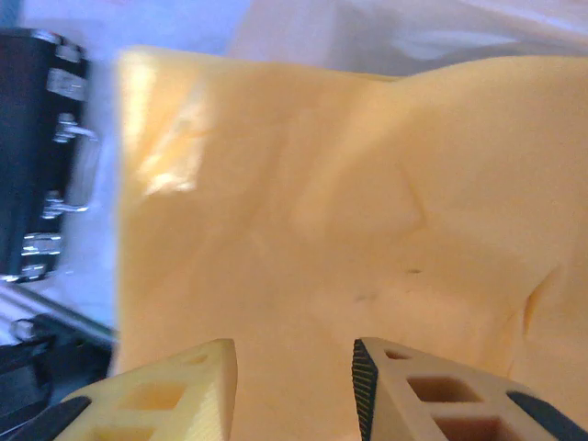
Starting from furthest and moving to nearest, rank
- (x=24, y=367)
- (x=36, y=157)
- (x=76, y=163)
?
1. (x=76, y=163)
2. (x=36, y=157)
3. (x=24, y=367)

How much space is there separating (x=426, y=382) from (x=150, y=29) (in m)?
0.479

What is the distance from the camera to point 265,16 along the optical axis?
0.373m

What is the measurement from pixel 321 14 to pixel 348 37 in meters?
0.039

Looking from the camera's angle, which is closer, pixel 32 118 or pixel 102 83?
pixel 32 118

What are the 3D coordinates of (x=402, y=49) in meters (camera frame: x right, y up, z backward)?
(0.102, 0.156, -0.324)

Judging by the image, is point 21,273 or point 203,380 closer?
point 203,380

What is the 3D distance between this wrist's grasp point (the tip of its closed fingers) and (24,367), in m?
0.392

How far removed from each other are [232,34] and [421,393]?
40.3 cm

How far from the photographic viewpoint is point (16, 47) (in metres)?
0.400

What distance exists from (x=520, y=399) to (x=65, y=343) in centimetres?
50.6

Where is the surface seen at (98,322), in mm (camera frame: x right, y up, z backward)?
(-238, -125, -447)

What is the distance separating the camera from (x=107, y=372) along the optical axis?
0.452 meters

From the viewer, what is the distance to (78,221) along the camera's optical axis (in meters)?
0.461

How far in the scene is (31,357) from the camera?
1.231 feet

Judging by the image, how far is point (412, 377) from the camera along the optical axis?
0.070 meters

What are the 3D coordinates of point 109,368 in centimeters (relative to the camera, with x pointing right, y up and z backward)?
(-22.7, -18.6, -45.2)

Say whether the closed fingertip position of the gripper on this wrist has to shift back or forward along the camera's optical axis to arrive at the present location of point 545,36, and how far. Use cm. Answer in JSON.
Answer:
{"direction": "forward", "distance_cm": 19.2}

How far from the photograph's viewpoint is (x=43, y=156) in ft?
1.366

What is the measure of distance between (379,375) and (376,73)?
0.318 metres

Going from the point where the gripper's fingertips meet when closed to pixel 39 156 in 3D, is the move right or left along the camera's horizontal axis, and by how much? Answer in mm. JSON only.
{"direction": "left", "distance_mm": 290}

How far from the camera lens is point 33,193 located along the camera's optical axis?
0.415m

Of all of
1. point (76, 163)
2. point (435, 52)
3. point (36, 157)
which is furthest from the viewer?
point (76, 163)

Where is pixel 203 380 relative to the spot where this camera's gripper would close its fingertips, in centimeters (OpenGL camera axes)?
(-1.8, 0.5, 2.4)

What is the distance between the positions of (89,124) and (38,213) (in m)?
0.127

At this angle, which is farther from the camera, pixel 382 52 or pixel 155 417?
pixel 382 52

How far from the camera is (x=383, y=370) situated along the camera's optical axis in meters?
0.071
